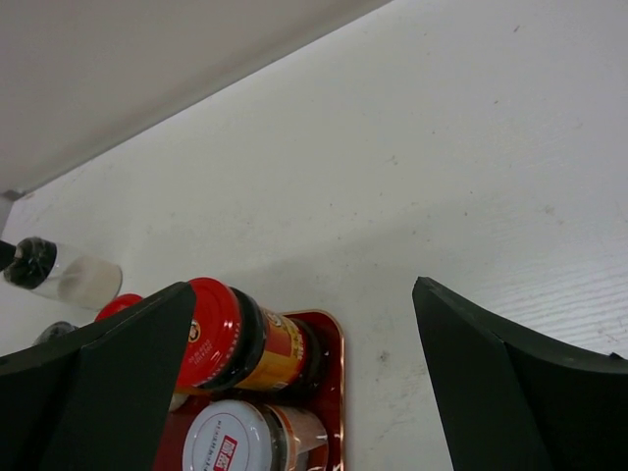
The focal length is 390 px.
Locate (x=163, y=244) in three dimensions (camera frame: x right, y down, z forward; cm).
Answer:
(-19.5, 0.8, 49.3)

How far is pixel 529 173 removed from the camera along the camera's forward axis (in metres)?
0.314

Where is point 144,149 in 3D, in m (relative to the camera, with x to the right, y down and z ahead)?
(-0.274, -0.143, 0.615)

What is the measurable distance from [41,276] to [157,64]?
0.344 meters

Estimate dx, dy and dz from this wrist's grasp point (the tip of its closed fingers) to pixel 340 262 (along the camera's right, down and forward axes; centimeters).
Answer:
(2.8, 0.3, 21.3)

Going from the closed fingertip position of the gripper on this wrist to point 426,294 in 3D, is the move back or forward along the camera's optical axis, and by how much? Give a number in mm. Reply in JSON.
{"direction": "back", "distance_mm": 18}

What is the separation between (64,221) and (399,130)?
57.3 cm

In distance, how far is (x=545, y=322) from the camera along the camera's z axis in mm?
267

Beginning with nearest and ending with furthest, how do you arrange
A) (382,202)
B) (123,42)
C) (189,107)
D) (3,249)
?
(382,202) → (3,249) → (123,42) → (189,107)

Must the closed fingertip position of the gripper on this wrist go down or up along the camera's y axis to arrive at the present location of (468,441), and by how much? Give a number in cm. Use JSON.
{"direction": "down", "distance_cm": 3.2}

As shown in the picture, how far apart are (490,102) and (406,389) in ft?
0.878

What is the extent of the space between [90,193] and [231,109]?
11.51 inches

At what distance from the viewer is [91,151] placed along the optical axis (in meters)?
0.712

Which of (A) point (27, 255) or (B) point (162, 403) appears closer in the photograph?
(B) point (162, 403)

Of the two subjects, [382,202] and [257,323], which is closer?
[257,323]

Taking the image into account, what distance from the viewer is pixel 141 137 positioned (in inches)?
25.04

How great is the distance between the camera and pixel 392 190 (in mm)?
368

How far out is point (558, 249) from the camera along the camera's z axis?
11.07 inches

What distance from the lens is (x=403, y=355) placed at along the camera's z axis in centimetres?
30.2

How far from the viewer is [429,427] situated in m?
0.273

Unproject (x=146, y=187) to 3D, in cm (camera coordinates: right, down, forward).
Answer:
(-24.9, -7.5, 56.5)

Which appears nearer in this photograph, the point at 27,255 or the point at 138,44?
the point at 27,255

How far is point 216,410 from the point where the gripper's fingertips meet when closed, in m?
0.144

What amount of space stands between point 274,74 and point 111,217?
32.2cm

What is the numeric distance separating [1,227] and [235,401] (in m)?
0.774

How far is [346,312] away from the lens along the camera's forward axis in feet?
1.111

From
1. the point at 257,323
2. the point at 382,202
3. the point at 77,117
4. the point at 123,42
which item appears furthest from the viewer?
the point at 77,117
